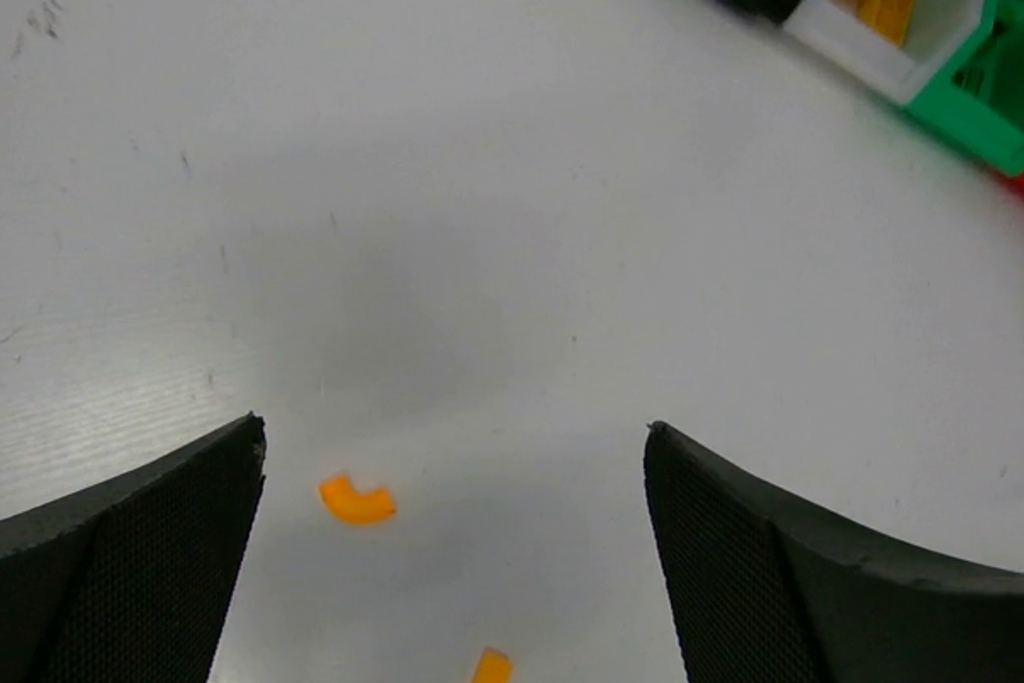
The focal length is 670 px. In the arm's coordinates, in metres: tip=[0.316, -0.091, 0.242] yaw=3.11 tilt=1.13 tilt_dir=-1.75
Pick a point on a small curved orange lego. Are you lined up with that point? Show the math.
Small curved orange lego: pixel (354, 508)
Going straight down, the gripper lands at: (342, 473)
Gap right in the image ≈ 0.007 m
Gap up in the image ≈ -0.019 m
Image right, in the arm's axes = (cos(yaw), sin(yaw)) = (cos(3.11), sin(3.11)) = (-1.000, 0.032)
Image up, in the arm's axes = (-sin(yaw), cos(yaw)) = (-0.032, -1.000)
Move = gap right × image right + gap up × image up = 0.007 × (-1.000, 0.032) + (-0.019) × (-0.032, -1.000) = (-0.006, 0.019) m
New position = tip + move = (0.316, -0.091) + (-0.006, 0.019) = (0.310, -0.072) m
Distance to move = √((-0.006)² + 0.019²) = 0.01992 m
Lined up (within 0.02 m)? 0.01992 < 0.02, so yes
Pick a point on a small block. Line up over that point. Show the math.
Small block: pixel (493, 670)
Going straight down, the gripper lands at: (342, 473)
Gap right in the image ≈ 0.087 m
Gap up in the image ≈ -0.105 m
Image right, in the arm's axes = (cos(yaw), sin(yaw)) = (cos(3.11), sin(3.11)) = (-1.000, 0.032)
Image up, in the arm's axes = (-sin(yaw), cos(yaw)) = (-0.032, -1.000)
Move = gap right × image right + gap up × image up = 0.087 × (-1.000, 0.032) + (-0.105) × (-0.032, -1.000) = (-0.084, 0.108) m
New position = tip + move = (0.316, -0.091) + (-0.084, 0.108) = (0.232, 0.017) m
Distance to move = √((-0.084)² + 0.108²) = 0.137 m
Lined up to begin with (within 0.02 m)? 0.137 ≥ 0.02, so no
